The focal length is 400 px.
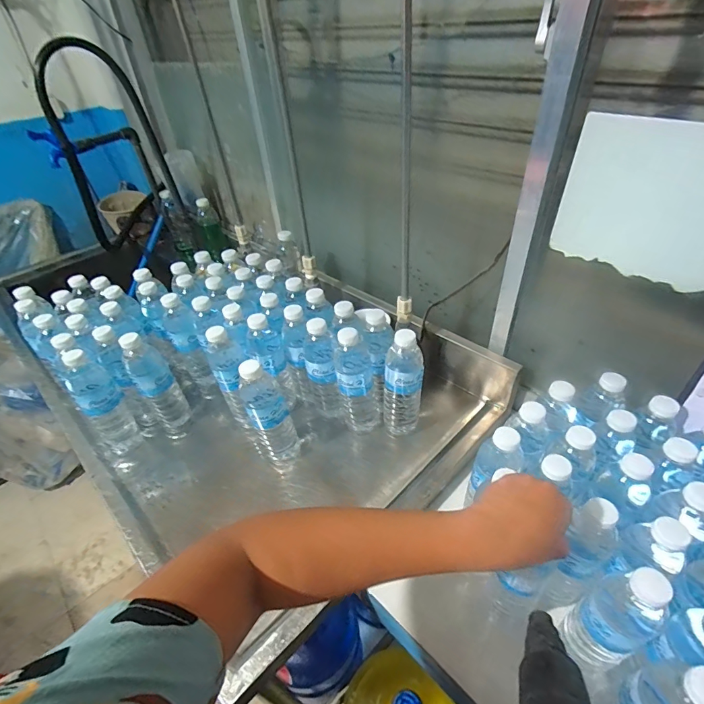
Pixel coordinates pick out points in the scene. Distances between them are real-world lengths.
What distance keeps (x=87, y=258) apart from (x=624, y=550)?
64.18 inches

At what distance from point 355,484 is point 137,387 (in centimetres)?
39.7

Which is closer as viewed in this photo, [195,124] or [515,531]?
[515,531]

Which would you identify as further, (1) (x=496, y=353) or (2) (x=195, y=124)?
(2) (x=195, y=124)

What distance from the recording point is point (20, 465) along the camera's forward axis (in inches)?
59.43

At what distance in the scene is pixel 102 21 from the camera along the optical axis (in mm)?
1304

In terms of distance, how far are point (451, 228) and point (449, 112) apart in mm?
268

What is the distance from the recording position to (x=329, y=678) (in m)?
0.874

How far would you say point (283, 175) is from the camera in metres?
1.031

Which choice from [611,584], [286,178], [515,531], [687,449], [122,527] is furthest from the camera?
[286,178]

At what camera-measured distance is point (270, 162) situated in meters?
1.017

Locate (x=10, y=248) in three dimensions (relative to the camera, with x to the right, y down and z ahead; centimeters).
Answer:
(-118.9, -35.3, 142.8)

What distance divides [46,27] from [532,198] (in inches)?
66.12

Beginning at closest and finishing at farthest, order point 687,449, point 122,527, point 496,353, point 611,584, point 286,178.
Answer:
1. point 611,584
2. point 687,449
3. point 122,527
4. point 496,353
5. point 286,178

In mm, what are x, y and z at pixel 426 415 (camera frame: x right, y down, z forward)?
(140, 121, 731)

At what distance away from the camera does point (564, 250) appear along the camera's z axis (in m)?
0.567

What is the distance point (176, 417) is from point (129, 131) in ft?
2.839

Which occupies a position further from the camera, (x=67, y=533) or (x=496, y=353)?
(x=67, y=533)

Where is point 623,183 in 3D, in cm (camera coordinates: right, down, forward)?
(32.8, -20.0, 49.2)

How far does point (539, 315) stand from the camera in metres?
0.656

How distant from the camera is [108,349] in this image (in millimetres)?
696

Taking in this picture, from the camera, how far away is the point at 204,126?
4.158 ft

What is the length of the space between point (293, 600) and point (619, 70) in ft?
2.782
